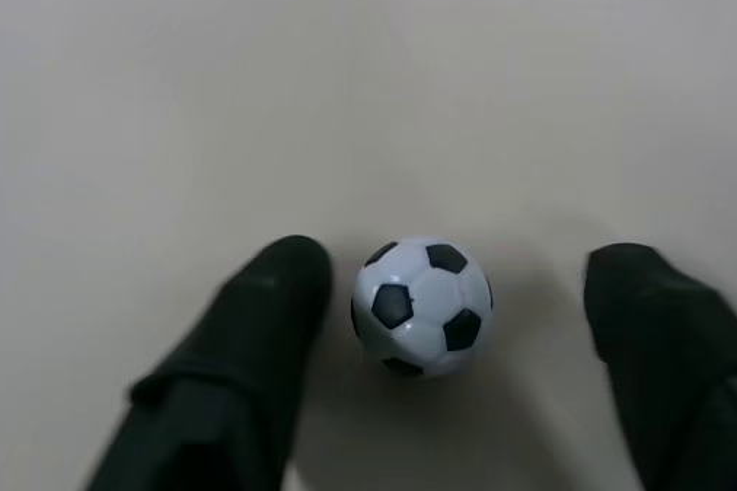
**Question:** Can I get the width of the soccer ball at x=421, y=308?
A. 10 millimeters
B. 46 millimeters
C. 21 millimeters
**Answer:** C

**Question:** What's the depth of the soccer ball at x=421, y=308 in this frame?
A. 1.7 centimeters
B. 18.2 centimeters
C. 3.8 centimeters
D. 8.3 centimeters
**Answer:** D

